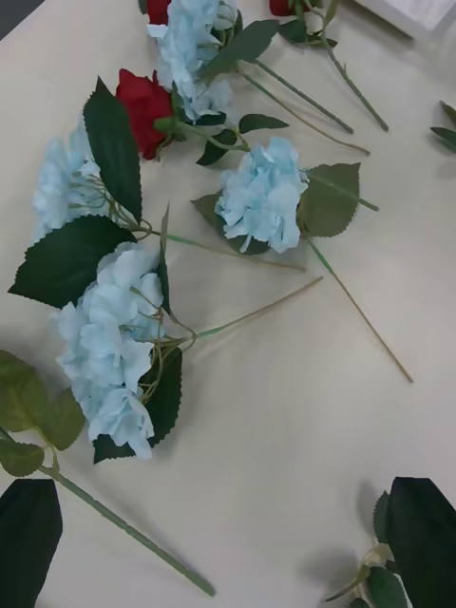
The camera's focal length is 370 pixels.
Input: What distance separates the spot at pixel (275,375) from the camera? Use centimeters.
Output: around 38.3 centimeters
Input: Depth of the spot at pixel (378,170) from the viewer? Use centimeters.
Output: around 51.1 centimeters
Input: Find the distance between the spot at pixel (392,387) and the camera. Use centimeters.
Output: around 40.9 centimeters
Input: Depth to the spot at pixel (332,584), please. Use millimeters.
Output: around 333 millimeters
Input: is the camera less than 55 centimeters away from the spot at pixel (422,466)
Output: yep
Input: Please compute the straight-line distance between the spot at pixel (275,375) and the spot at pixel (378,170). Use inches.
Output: around 13.0 inches
